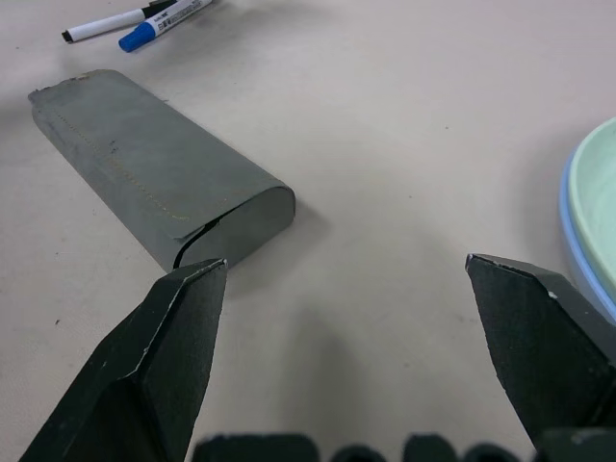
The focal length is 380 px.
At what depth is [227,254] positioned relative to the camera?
142 mm

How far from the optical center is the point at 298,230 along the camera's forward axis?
0.540 feet

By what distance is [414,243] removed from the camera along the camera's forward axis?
0.16 m

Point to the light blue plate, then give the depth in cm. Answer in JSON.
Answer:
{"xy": [575, 242], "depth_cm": 12.7}

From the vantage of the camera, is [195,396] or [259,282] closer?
[195,396]

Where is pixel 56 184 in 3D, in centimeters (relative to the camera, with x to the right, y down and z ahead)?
(-12.8, -2.4, 19.6)

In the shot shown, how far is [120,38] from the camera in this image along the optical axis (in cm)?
29.8

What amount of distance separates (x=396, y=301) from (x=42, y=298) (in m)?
0.14

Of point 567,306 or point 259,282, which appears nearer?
point 567,306

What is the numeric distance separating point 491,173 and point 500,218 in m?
0.03

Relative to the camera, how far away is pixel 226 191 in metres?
0.14

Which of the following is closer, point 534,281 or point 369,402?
point 534,281

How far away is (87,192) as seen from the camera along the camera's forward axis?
0.19 m

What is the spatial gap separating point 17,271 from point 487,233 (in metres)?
0.20

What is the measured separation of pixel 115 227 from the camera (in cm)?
17.4

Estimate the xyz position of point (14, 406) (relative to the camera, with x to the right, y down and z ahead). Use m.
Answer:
(-0.094, 0.058, 0.123)

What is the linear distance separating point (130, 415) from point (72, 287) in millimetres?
115

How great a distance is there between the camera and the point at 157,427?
6.2 centimetres
